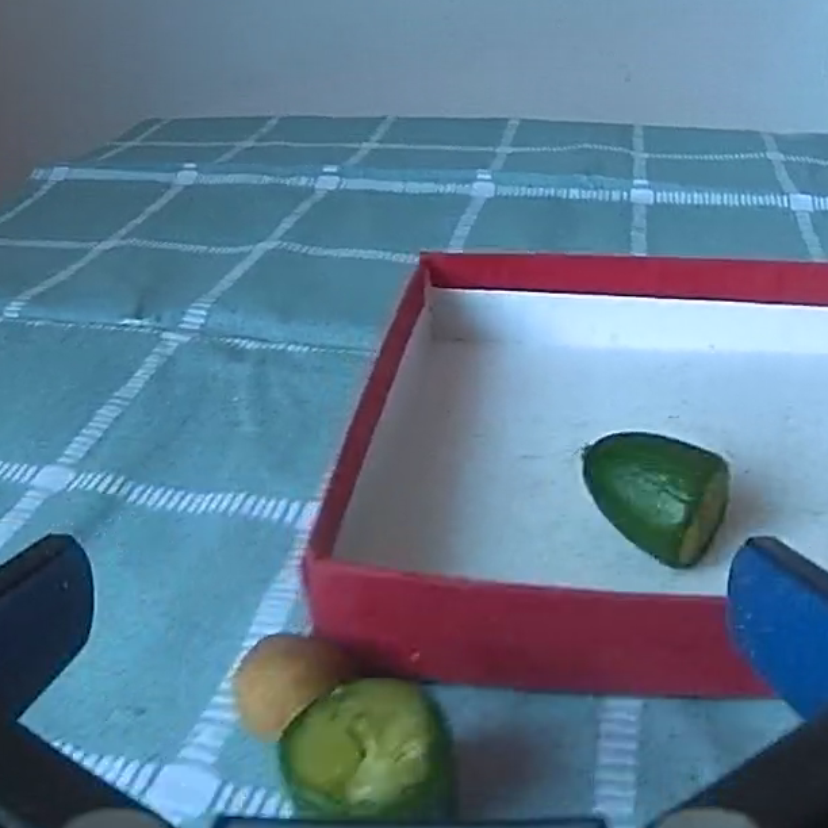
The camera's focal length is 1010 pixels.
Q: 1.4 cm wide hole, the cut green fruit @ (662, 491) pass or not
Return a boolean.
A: false
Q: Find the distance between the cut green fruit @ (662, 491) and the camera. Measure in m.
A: ~0.248 m
